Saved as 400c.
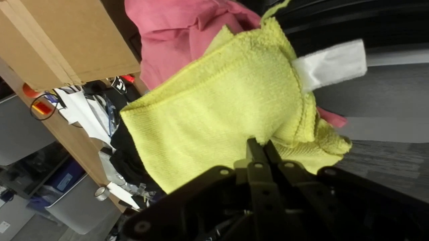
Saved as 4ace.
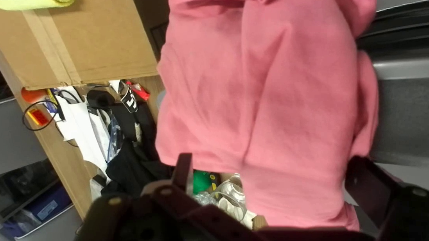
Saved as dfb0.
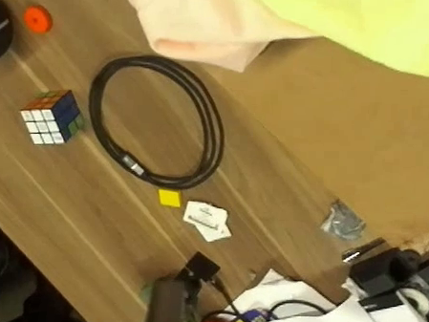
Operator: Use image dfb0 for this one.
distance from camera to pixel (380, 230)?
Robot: 64.0 cm
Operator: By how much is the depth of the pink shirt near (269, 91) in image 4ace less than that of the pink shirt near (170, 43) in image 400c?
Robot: 10.2 cm
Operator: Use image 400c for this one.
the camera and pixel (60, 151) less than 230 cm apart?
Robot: no
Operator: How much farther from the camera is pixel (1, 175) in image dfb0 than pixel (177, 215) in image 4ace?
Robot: 113.0 cm
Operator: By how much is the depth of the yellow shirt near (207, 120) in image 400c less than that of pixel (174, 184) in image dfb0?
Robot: 89.6 cm
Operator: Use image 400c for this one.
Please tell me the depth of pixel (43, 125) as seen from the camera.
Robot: 148.5 cm
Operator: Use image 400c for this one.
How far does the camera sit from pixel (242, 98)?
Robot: 15.4 cm
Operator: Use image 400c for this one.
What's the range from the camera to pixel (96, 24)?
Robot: 33.8 cm
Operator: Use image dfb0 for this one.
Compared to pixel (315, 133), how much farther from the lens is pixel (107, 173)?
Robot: 51.4 cm
